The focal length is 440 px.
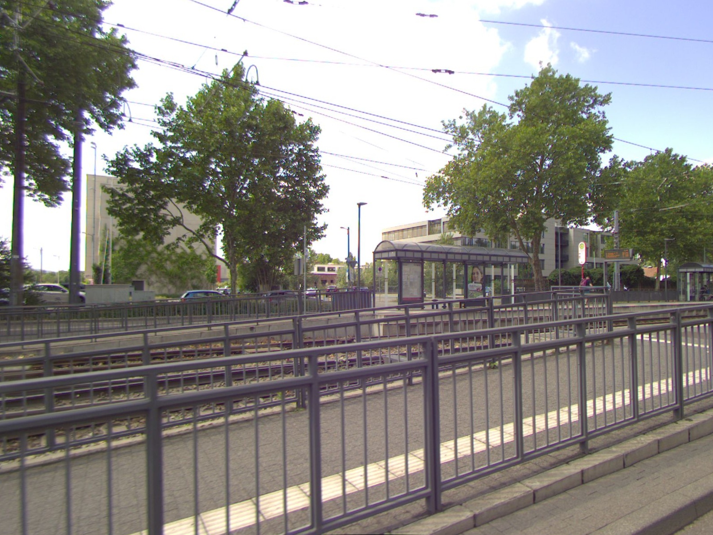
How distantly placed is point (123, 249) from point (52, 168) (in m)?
37.3

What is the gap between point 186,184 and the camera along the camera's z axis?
22.9 m

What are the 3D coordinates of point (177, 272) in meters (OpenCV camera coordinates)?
(-24.87, 0.73, 62.18)

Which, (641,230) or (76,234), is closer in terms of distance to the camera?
(76,234)

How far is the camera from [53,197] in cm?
2799

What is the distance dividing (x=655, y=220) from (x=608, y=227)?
6314 millimetres

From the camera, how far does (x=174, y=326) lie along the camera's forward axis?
487 inches

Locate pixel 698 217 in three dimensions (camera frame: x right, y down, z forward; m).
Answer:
(36.78, -5.19, 45.54)

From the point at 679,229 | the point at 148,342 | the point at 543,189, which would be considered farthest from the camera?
the point at 679,229

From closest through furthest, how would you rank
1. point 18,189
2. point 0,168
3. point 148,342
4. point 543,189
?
point 148,342 < point 18,189 < point 0,168 < point 543,189

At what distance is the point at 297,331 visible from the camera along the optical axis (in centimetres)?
1367

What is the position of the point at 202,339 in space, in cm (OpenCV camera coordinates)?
(-384, 175, 1117)

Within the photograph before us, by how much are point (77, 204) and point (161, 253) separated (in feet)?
135

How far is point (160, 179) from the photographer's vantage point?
2515 centimetres

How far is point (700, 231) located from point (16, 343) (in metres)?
54.8

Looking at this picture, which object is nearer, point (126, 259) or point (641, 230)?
point (641, 230)

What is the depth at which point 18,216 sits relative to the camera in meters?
20.8

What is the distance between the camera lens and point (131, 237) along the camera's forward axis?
59604mm

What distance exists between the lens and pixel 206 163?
2560cm

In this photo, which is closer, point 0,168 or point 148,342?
point 148,342

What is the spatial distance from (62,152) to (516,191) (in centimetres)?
3264

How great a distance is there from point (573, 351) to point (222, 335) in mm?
8465

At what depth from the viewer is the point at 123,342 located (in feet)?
34.0
